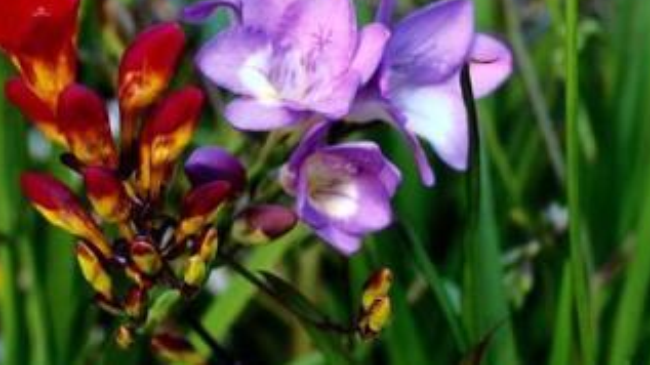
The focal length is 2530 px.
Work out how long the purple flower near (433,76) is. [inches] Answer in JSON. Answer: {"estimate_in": 2.2}
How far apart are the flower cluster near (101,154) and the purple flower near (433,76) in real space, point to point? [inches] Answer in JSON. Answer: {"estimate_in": 4.1}
